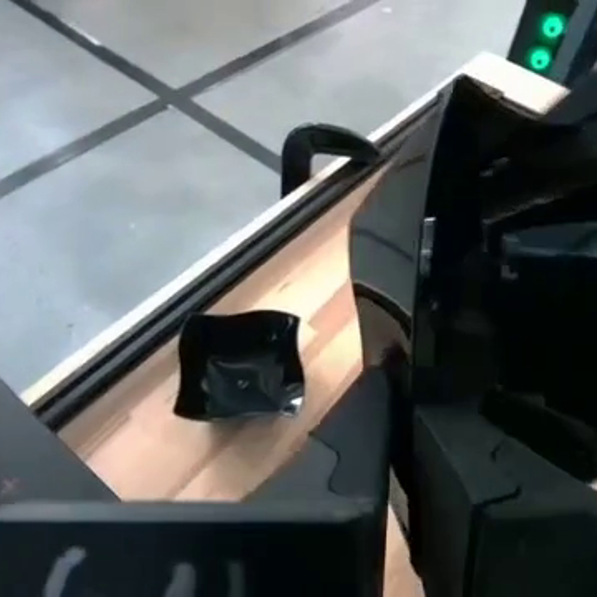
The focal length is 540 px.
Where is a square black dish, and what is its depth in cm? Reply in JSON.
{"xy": [237, 349], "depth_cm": 41.4}
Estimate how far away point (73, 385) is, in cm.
38.3
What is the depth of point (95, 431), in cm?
37.8
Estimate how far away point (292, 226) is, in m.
0.504
